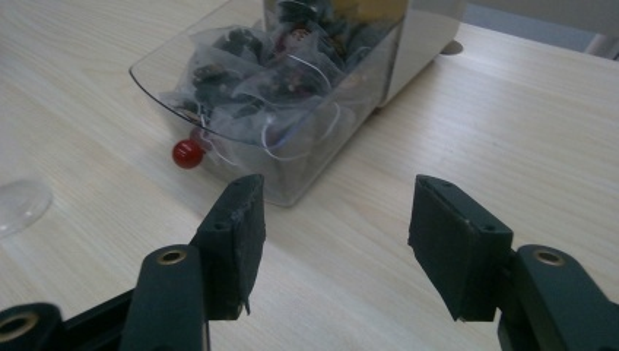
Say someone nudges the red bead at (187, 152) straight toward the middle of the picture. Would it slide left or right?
right

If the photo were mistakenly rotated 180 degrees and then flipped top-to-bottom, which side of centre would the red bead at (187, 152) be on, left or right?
right

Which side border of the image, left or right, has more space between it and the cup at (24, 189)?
right

